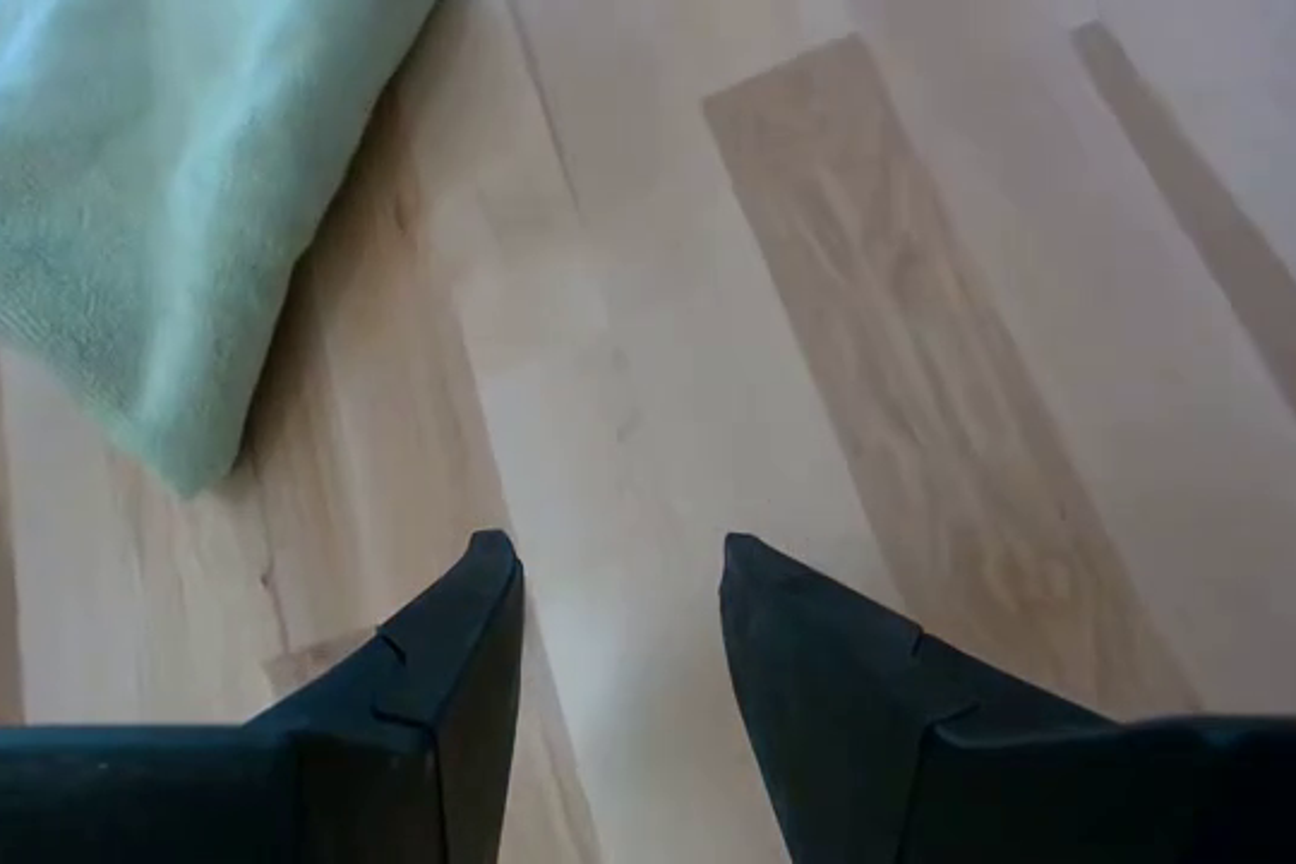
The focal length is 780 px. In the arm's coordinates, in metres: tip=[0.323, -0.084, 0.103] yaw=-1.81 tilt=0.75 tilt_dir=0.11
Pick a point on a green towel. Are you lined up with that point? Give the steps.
Green towel: pixel (111, 181)
Where the gripper would land if it went straight down: (706, 638)
Error right in the picture ≈ -0.164 m
Error up in the picture ≈ 0.137 m
Picture right, in the arm's axes = (cos(yaw), sin(yaw)) = (cos(-1.81), sin(-1.81)) = (-0.237, -0.972)
Picture up, in the arm's axes = (-sin(yaw), cos(yaw)) = (0.972, -0.237)
Move = error right × picture right + error up × picture up = -0.164 × (-0.237, -0.972) + 0.137 × (0.972, -0.237) = (0.172, 0.127) m
New position = tip + move = (0.323, -0.084) + (0.172, 0.127) = (0.495, 0.043) m
Distance to move = √(0.172² + 0.127²) = 0.214 m
Lined up (within 0.02 m)? 0.214 ≥ 0.02, so no
